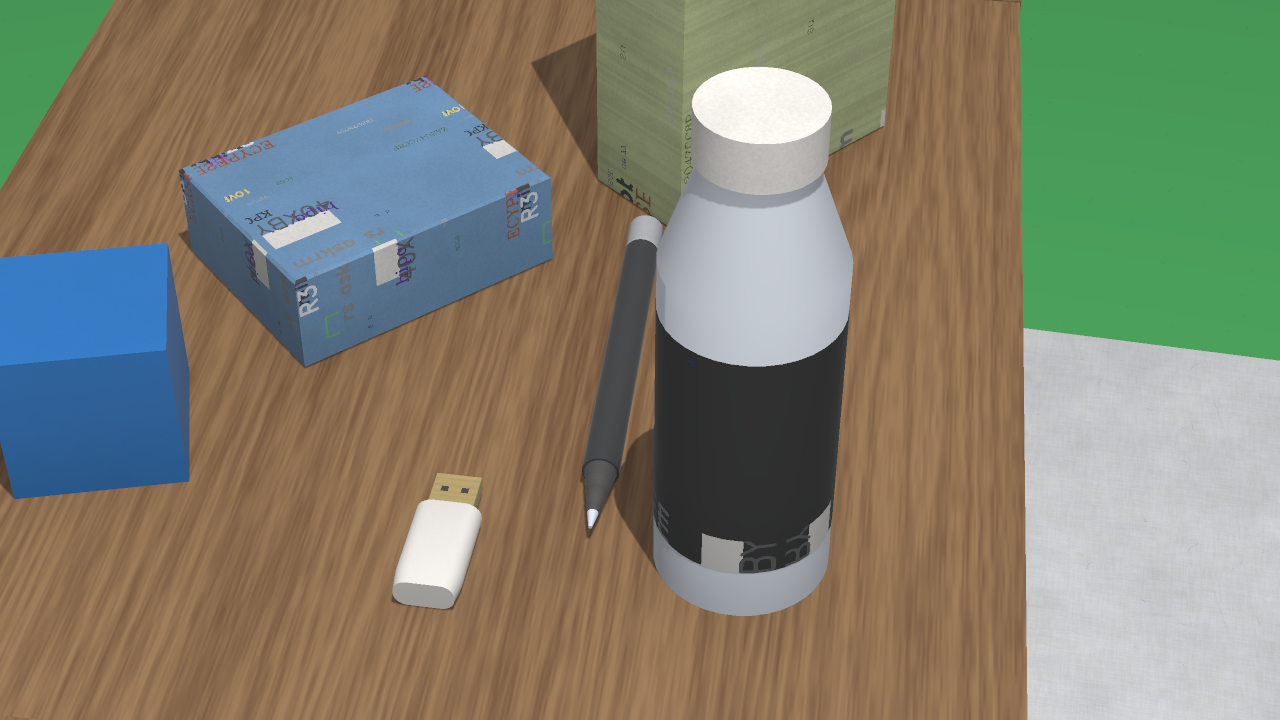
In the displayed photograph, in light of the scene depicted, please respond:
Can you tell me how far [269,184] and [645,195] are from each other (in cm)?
11.4

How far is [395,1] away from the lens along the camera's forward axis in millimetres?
759

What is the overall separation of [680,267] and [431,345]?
0.498ft

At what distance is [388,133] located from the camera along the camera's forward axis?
643mm

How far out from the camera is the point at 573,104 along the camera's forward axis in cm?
71.0

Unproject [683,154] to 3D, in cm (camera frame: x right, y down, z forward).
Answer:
(1.3, -6.0, 63.7)

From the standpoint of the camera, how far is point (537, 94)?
0.715 meters

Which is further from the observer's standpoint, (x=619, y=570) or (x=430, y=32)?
(x=430, y=32)

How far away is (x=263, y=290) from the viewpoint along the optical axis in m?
0.610

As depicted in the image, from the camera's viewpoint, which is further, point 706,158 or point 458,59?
point 458,59

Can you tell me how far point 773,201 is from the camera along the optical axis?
0.467 m

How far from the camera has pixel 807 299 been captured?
1.566ft

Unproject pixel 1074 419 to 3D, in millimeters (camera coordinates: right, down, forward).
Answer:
(252, 35, 1265)

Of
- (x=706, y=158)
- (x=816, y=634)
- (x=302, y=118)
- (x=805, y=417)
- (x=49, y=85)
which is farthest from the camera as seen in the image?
(x=49, y=85)

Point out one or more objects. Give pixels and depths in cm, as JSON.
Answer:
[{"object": "plug", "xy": [439, 543], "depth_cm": 54.3}, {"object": "box", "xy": [367, 217], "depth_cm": 61.1}]

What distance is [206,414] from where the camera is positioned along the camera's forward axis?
59.3 centimetres

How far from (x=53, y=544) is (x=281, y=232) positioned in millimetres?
109

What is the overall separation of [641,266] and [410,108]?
0.088 m
